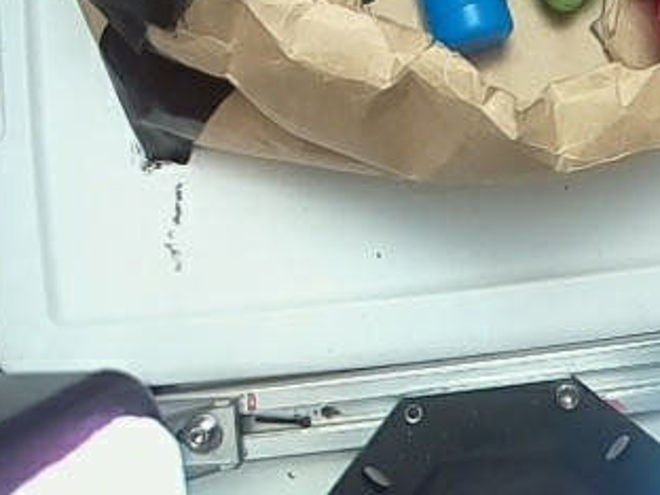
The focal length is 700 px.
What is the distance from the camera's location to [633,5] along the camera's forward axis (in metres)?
0.323

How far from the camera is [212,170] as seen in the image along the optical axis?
0.386 metres

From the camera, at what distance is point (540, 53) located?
0.330 meters

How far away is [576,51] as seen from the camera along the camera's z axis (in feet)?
1.076

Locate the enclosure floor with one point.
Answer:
[510,252]

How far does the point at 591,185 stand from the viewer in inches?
14.13
